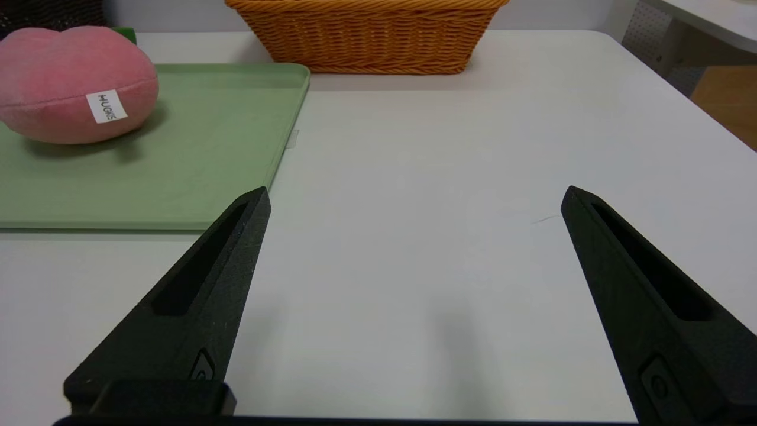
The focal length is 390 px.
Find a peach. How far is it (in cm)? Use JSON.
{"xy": [74, 83], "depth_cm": 28.5}
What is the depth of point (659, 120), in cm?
36.4
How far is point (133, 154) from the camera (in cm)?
33.0
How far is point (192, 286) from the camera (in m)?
0.08
